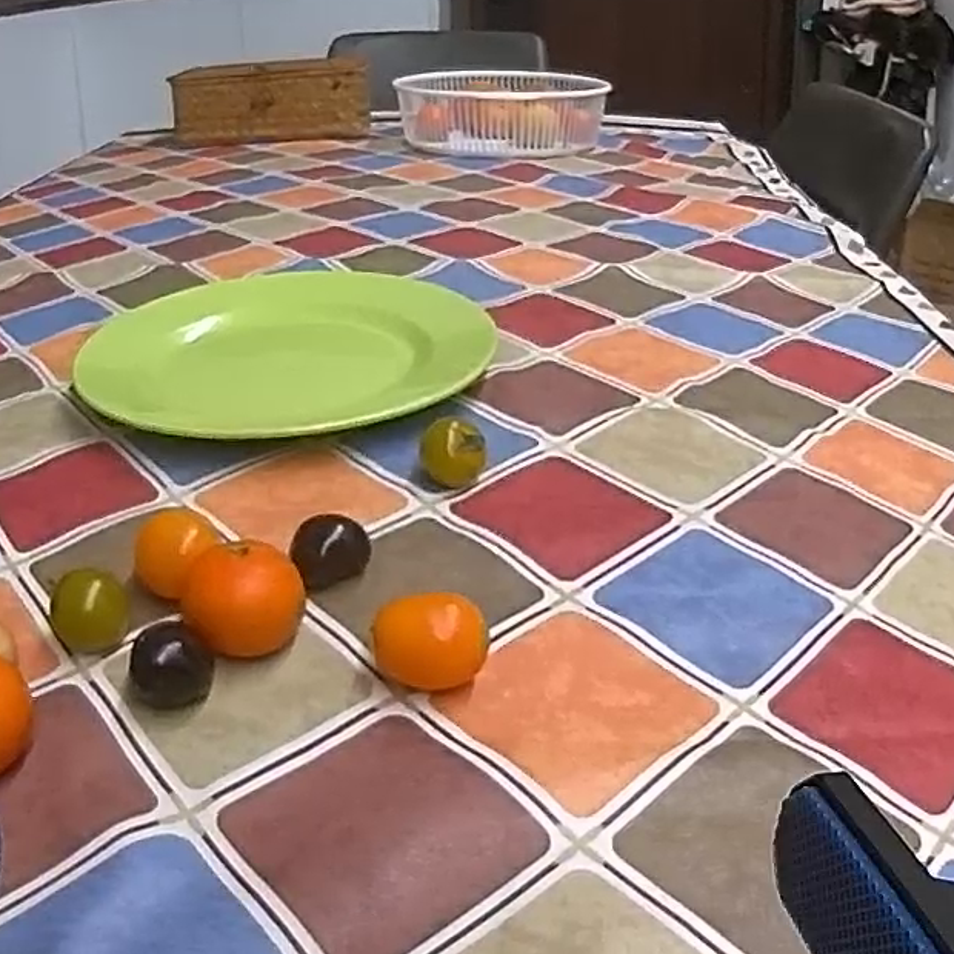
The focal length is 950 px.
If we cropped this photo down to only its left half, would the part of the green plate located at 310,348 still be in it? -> yes
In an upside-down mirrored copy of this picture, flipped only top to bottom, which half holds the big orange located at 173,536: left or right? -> left
